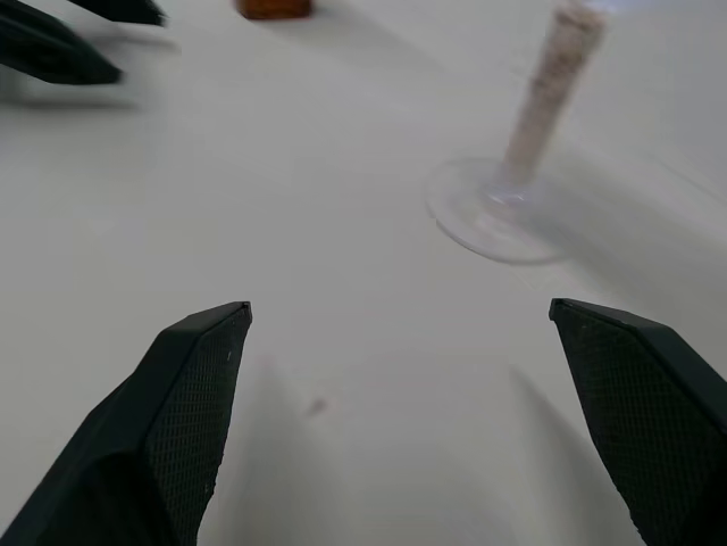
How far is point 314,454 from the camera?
12.3 centimetres

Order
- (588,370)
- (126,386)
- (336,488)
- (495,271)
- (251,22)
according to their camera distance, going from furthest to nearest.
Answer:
(251,22), (495,271), (336,488), (588,370), (126,386)

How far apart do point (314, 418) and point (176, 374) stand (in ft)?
0.24

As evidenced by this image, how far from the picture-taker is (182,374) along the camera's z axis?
0.218 feet

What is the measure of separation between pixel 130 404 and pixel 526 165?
0.17 metres

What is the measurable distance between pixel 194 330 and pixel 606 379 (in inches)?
2.89

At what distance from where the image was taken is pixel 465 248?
19.8 cm

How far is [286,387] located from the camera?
0.14 meters

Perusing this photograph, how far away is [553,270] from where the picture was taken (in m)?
0.19

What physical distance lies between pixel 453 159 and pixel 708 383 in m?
0.19

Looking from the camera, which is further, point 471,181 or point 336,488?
point 471,181

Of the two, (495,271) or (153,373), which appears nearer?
(153,373)

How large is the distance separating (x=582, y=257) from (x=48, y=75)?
0.27m

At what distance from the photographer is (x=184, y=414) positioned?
0.07m

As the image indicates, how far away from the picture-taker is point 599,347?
0.08 m

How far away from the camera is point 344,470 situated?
12.0 centimetres

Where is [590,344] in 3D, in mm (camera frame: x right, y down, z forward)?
(45, 14, 87)

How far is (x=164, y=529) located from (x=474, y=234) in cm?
17.0

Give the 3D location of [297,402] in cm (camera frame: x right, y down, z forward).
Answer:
(-1.8, 3.9, 13.6)

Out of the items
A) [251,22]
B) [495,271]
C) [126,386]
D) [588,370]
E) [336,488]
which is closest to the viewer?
[126,386]

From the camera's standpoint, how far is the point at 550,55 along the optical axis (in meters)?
0.15

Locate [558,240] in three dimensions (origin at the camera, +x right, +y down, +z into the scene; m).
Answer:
(0.093, -0.016, 0.207)
